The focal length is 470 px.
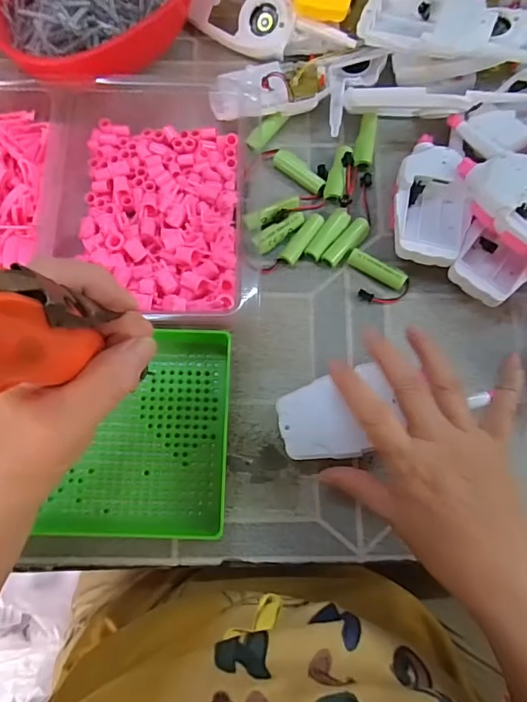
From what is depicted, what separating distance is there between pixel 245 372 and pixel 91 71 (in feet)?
0.939

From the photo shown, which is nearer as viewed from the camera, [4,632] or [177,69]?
[177,69]

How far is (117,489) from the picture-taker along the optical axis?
0.347 meters

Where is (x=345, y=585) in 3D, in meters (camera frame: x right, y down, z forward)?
(0.066, 0.190, 0.378)

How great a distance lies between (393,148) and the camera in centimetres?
42.8

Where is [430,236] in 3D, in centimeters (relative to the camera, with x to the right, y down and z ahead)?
(13.8, -9.4, 38.5)

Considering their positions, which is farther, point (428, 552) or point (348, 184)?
point (348, 184)

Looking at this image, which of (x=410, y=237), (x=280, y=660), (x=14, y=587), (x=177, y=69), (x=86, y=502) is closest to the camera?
(x=280, y=660)

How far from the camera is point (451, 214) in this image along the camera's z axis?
398mm

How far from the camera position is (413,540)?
287 millimetres

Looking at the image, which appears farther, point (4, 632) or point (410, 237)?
point (4, 632)

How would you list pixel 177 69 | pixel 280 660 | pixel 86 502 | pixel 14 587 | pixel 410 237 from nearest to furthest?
pixel 280 660 → pixel 86 502 → pixel 410 237 → pixel 177 69 → pixel 14 587

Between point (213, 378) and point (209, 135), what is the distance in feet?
0.714

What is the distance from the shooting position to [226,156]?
40.9 centimetres

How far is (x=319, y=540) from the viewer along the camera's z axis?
13.83 inches

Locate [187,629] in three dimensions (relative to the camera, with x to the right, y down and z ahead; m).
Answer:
(-0.047, 0.175, 0.292)

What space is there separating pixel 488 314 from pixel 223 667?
0.329 meters

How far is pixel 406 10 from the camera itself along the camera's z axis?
0.419 meters

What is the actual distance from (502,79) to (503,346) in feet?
0.789

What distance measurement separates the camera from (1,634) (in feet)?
3.074

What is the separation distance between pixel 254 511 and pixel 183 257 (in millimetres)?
206

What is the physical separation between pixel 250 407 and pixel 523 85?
365 mm

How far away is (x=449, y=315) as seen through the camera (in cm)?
39.6
